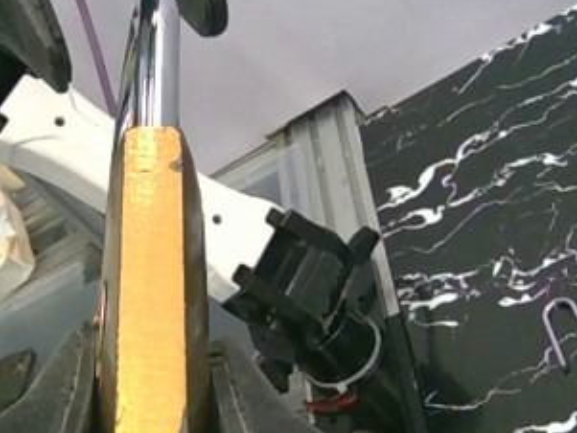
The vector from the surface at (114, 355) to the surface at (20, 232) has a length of 0.96 m.
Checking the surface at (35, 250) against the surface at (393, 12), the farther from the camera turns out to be the surface at (35, 250).
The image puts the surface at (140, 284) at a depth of 0.10 m.
